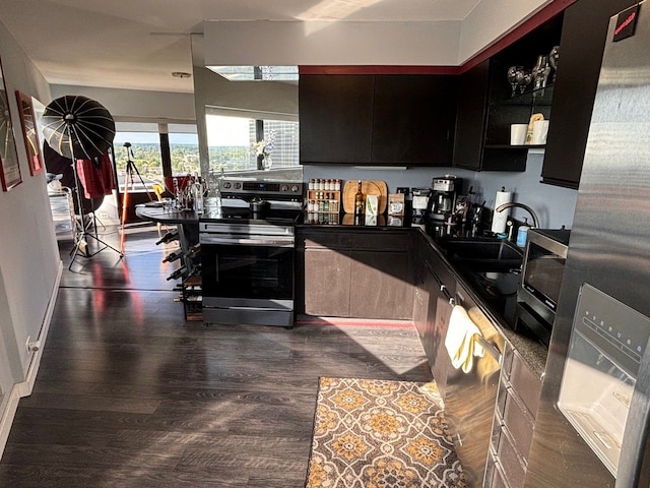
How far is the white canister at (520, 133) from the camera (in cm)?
218.6
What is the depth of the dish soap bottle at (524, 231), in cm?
232.0
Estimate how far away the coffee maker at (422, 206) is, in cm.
330.9
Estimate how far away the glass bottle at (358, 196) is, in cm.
343.4
